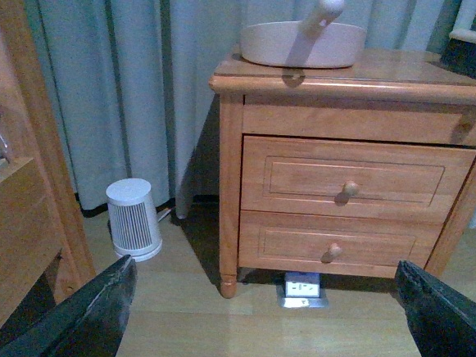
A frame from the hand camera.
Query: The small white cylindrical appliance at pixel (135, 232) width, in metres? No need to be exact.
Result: 0.12
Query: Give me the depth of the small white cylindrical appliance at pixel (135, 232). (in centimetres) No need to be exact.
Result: 83
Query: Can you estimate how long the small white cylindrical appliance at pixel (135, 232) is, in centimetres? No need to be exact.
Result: 22
